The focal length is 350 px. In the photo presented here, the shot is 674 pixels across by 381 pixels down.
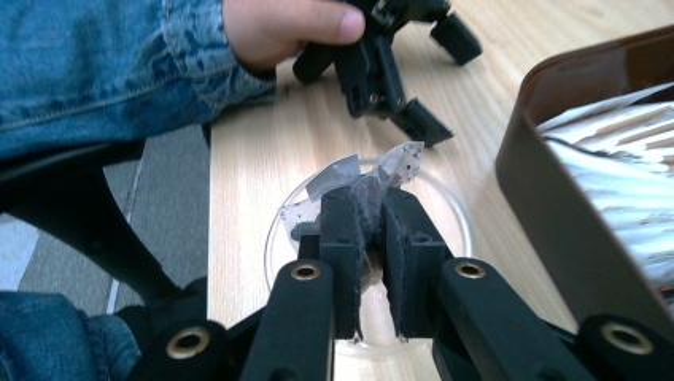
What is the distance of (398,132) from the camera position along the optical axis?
26.2cm

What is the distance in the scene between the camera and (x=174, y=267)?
97.7cm

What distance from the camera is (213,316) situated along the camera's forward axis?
206 millimetres

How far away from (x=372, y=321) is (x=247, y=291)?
0.258 feet

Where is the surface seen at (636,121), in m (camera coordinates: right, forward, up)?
(0.167, 0.191, 0.038)

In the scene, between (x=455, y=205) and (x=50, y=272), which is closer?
(x=455, y=205)

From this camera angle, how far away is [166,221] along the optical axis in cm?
107.3

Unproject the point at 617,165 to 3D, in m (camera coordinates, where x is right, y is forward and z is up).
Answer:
(0.134, 0.163, 0.012)

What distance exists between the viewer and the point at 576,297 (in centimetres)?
16.8

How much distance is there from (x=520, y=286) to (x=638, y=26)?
0.259 m

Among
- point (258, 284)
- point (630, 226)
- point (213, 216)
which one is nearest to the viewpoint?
point (630, 226)

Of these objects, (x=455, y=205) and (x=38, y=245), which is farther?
(x=38, y=245)

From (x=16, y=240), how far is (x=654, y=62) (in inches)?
62.23

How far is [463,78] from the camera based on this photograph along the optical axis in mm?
284

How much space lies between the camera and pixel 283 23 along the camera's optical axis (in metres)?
0.215

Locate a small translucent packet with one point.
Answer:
(398,164)

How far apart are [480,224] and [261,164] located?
16.1cm

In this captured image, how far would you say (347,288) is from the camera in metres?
0.076

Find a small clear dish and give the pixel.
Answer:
(449, 208)
